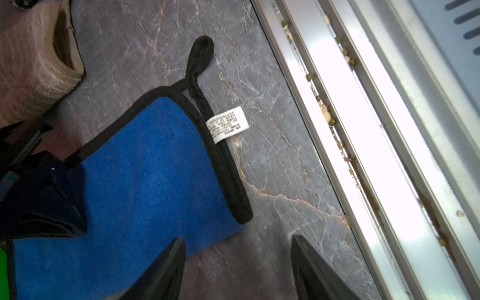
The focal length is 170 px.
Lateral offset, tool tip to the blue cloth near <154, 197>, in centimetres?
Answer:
8.0 centimetres left
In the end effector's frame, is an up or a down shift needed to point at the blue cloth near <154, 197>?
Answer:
down
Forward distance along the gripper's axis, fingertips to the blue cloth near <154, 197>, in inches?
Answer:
2.3 inches
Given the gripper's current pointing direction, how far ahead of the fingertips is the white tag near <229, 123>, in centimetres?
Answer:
7.7 centimetres
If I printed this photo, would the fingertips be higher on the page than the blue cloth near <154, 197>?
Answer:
no
